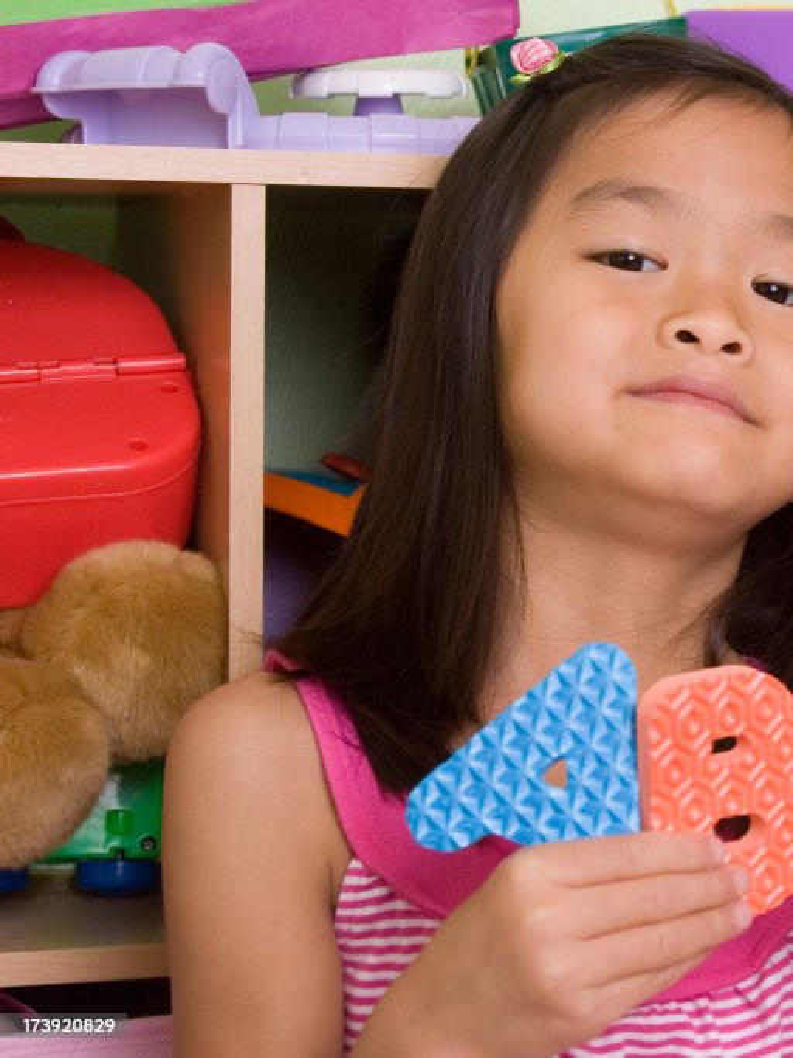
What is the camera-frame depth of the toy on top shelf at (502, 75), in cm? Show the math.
Edge pixels: (475, 99), (684, 18)
Physical size across the view ≈ 10.6 cm
Size in pixels = √((684 − 475)² + (99 − 18)²) = 224 px
Focal length ≈ 3610 px
Depth = focal length × physical size ÷ size in pixels = 3610 × 10.6 ÷ 224 = 170.8 cm
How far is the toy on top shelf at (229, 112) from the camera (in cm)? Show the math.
Edge pixels: (36, 79), (464, 93)
Physical size across the view ≈ 19.3 cm
Size in pixels = √((464 − 36)² + (93 − 79)²) = 428 px
Depth = focal length × physical size ÷ size in pixels = 3610 × 19.3 ÷ 428 = 162.8 cm
